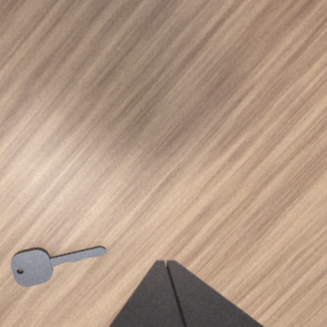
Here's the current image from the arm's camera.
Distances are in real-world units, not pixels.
Judging from the image, how far is the point at (17,134) from the point at (118,108)? Answer in a sentence. It's about 2.2 inches.
What's the distance to the point at (17,134) from the camera position? Tell me briefly. About 7.3 inches.
For this image, is the camera closer to the point at (12,165) or not, when compared with the point at (282,310)? Reply YES or NO. YES.
So how far away from us is the point at (118,108) in this picture? Tell me briefly. Roughly 7.7 inches.
Find out if the point at (69,200) is farther than 16 inches from the camera
Reply YES or NO. NO.
